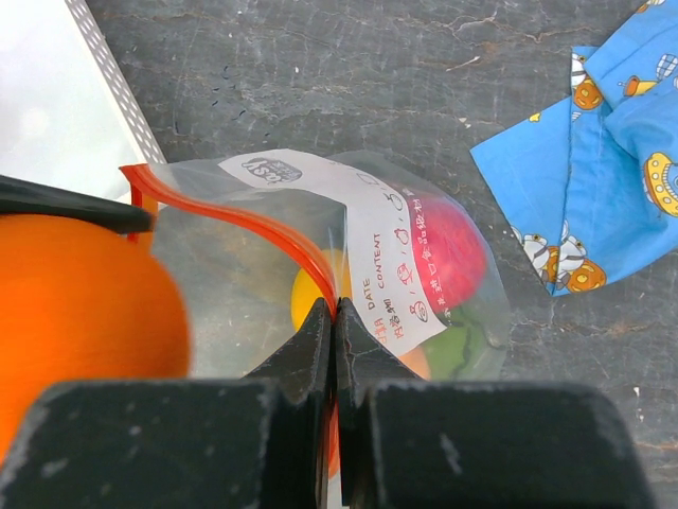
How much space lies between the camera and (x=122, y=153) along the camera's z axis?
387 mm

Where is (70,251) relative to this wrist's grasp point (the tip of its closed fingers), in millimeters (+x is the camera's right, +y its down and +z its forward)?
(-63, -18, -51)

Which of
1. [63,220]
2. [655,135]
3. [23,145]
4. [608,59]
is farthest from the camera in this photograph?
[23,145]

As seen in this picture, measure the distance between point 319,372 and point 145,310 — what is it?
0.05m

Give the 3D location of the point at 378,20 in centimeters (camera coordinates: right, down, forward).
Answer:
(3.8, -22.2, 38.7)

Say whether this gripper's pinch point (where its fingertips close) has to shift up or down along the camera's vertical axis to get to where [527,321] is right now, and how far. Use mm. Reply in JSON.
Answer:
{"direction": "down", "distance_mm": 43}

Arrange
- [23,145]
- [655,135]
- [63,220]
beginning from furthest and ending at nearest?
[23,145] > [655,135] > [63,220]

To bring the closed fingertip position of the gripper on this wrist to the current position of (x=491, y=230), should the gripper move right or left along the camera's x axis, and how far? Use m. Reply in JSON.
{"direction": "right", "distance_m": 0.141}

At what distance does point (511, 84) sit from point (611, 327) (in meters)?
0.24

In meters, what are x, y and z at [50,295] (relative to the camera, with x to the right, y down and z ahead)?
(-0.063, 0.009, 0.090)

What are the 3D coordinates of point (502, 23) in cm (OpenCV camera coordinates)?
(15.4, -21.7, 38.4)

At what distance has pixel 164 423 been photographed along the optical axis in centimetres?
3.2

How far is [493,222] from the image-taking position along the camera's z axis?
0.38 metres

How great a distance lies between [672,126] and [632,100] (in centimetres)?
3.9

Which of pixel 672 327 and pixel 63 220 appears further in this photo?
pixel 672 327

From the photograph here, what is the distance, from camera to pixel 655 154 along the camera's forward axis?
1.108 ft

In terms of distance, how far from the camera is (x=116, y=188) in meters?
0.39

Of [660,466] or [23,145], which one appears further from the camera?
[23,145]

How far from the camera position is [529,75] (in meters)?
0.38

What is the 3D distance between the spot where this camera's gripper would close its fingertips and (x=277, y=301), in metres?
0.24

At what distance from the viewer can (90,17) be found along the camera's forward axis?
37.8cm

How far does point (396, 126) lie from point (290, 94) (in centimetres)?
10.4

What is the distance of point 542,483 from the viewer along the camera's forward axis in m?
0.03

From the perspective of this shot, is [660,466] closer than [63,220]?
No

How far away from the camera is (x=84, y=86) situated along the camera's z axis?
390 millimetres

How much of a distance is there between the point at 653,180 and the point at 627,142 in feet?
0.14

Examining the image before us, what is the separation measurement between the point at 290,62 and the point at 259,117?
0.198 feet
